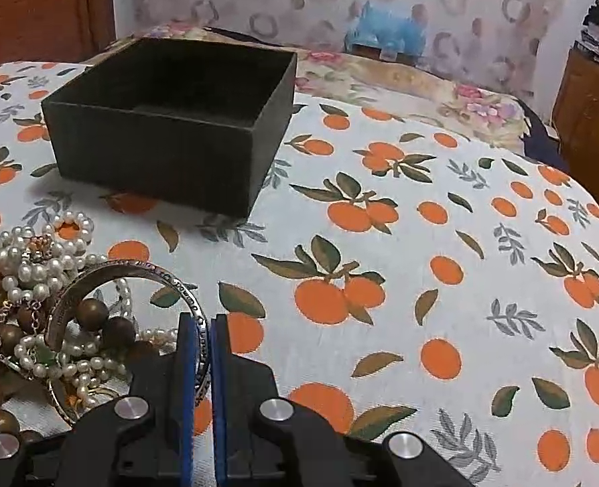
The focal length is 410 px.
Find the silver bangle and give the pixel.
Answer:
(132, 284)

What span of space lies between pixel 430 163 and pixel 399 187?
5.1 cm

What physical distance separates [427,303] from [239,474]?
0.507 feet

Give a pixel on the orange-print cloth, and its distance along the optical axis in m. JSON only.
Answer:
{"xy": [440, 277], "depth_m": 0.216}

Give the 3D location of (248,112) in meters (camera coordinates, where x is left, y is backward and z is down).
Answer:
(0.036, -0.303, -0.100)

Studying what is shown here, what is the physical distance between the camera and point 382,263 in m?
0.218

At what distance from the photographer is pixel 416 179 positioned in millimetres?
280

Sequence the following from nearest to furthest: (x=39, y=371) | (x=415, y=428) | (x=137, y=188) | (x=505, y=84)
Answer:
(x=39, y=371) < (x=415, y=428) < (x=137, y=188) < (x=505, y=84)

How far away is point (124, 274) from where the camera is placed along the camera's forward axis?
5.28 inches

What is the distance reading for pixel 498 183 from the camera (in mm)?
296

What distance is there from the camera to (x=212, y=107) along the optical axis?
0.305m

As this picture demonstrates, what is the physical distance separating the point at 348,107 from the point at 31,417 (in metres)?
0.318

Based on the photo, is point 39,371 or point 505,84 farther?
point 505,84

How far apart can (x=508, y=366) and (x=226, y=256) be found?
0.155 meters

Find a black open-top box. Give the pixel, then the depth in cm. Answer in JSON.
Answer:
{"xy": [172, 130], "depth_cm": 19.2}

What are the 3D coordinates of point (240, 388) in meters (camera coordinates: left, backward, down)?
(0.012, -0.090, 0.033)

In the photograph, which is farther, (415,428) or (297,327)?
(297,327)

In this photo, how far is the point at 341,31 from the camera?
6.240ft

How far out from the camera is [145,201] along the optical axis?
0.227 metres

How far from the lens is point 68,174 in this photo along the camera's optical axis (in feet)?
0.745
